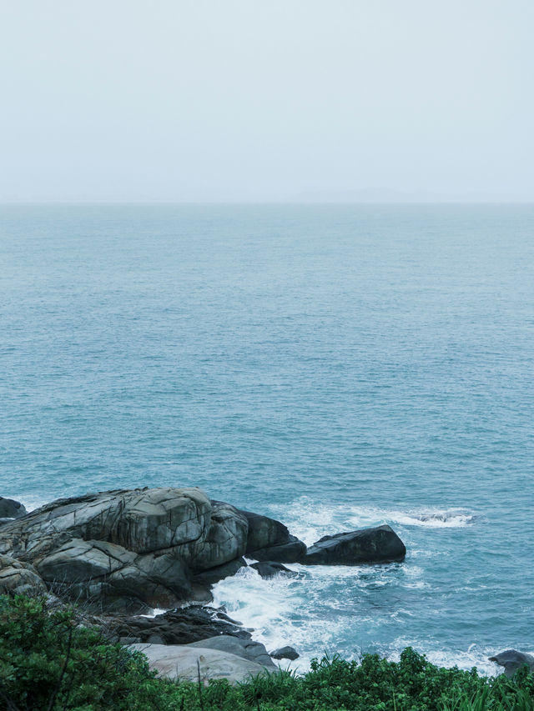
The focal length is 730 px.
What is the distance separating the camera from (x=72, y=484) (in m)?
60.2

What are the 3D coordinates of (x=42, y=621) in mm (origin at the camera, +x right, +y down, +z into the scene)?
(-6011, 7114, 19500)

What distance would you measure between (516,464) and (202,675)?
42232mm

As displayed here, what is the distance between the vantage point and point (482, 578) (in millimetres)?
48375

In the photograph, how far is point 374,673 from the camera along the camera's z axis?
24719 mm

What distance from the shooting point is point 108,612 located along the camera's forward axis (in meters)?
41.7

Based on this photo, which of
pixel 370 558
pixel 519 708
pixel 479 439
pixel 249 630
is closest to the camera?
pixel 519 708

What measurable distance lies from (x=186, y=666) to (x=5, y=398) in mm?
53483

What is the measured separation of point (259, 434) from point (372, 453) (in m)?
10.9

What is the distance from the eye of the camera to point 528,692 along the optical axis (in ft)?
75.2

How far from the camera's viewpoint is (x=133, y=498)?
4788cm

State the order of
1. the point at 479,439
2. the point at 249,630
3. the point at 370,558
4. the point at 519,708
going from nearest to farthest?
the point at 519,708 → the point at 249,630 → the point at 370,558 → the point at 479,439

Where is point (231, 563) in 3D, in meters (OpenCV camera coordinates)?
(-2.38, 14.03, 49.06)

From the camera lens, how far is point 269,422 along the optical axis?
72438 millimetres

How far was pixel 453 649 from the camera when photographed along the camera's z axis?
136 feet

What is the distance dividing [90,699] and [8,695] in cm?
257

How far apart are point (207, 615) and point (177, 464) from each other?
2164cm

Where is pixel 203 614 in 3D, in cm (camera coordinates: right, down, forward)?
(-382, 1552, 4362)

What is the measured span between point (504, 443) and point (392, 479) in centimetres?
1304

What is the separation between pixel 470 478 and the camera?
6138 cm

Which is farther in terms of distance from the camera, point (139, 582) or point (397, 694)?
point (139, 582)

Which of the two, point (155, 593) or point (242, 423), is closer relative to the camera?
point (155, 593)
